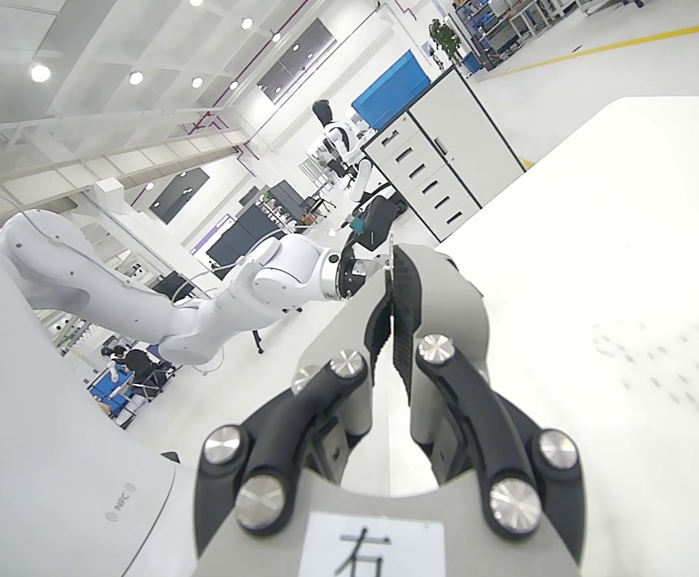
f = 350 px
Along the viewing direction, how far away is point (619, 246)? 13.6 inches.
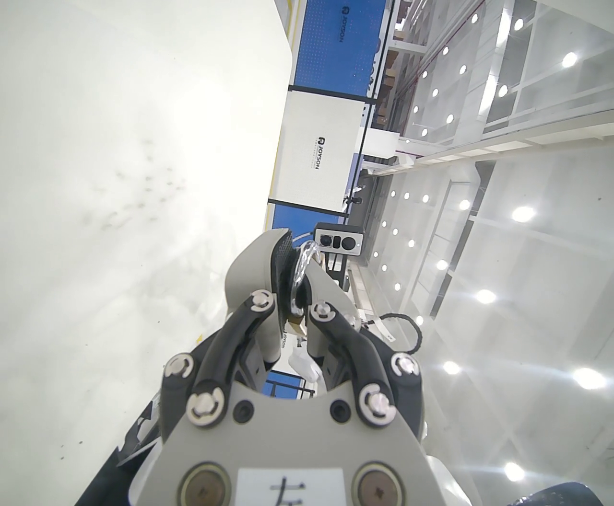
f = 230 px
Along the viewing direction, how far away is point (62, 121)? 4.7 inches.
